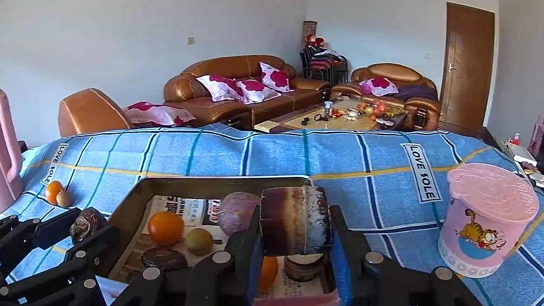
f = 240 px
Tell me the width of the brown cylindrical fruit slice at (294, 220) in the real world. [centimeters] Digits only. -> 3.0
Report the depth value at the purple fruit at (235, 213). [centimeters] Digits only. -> 20.2
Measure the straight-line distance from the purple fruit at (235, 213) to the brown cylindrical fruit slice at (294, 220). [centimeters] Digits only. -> 12.0
